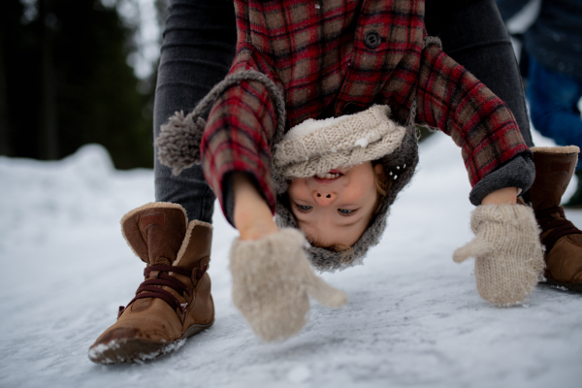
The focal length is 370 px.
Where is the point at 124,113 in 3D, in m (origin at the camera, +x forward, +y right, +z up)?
(10.46, -4.67, 2.24)

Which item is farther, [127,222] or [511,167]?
[127,222]

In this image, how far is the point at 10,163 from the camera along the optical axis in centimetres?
389

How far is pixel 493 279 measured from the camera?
84 centimetres

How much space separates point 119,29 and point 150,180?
6076 mm

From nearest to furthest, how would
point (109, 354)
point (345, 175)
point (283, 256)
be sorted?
point (283, 256) → point (109, 354) → point (345, 175)

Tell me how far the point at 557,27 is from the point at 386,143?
6.31 feet

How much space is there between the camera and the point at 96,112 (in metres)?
9.41

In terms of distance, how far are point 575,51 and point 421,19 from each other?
1696 mm

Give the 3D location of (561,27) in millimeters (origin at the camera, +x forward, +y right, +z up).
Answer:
(2117, 1534, 944)

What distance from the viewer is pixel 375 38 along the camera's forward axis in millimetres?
943

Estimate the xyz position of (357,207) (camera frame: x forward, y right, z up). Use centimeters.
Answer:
(105, 19, -4)

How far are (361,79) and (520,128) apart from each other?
0.55 metres

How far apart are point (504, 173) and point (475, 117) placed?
0.51 ft

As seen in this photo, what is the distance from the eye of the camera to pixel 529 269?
0.85 meters

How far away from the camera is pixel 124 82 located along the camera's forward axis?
34.0 ft

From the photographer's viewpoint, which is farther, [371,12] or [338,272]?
[338,272]

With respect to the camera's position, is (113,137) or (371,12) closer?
(371,12)

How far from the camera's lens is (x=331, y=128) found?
0.92 metres

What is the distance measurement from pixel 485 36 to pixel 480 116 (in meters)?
0.45

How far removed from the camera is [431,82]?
3.18 ft

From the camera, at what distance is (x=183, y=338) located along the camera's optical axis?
0.99m

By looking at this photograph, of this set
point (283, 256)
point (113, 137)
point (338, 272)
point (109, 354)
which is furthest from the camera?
point (113, 137)
